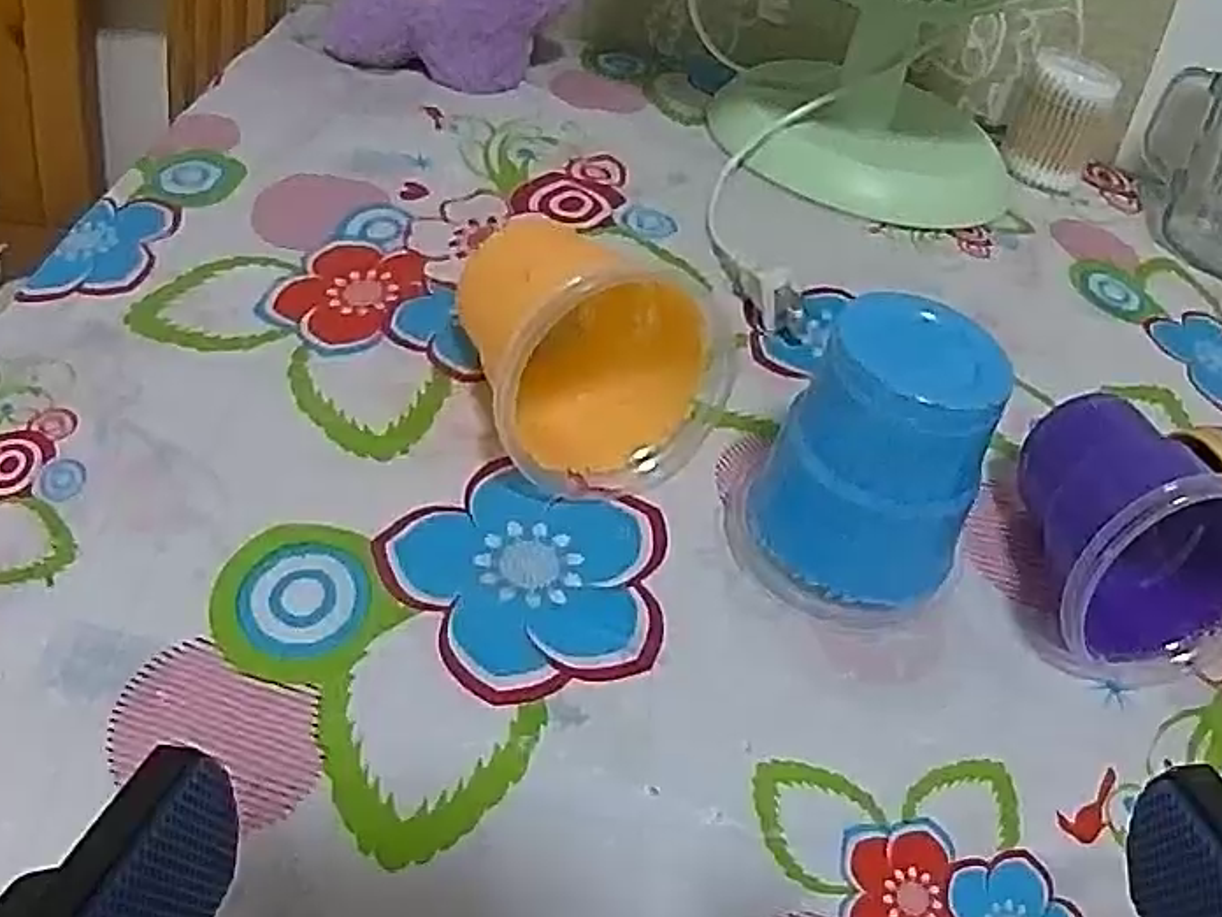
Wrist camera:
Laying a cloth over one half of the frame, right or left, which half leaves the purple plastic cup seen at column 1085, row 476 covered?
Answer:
Right.
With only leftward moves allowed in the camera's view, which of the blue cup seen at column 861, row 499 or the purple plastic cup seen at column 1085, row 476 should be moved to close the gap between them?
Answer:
The purple plastic cup.
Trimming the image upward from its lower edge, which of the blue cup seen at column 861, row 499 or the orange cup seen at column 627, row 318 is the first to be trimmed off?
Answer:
The blue cup.
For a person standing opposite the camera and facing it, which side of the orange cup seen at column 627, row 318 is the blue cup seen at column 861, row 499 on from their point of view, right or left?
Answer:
Left.
